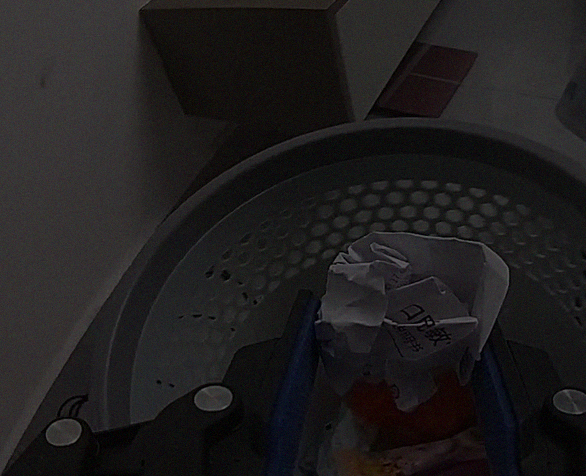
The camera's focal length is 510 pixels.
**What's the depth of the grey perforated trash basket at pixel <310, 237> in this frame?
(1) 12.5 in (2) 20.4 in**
1

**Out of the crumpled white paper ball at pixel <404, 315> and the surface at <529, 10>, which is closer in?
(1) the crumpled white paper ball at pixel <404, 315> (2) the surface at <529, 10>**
1

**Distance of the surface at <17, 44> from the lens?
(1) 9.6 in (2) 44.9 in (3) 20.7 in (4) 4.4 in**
3

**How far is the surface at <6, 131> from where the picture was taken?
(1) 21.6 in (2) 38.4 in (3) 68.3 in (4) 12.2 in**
1

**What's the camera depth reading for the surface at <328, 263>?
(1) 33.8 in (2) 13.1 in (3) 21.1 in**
2

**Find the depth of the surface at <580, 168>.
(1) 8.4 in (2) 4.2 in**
1

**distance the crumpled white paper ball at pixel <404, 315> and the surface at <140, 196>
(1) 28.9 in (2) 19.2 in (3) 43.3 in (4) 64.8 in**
1

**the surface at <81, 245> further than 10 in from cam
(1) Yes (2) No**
1

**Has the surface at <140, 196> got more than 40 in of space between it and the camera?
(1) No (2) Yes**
1

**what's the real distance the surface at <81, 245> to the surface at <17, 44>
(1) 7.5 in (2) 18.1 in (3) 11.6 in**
3

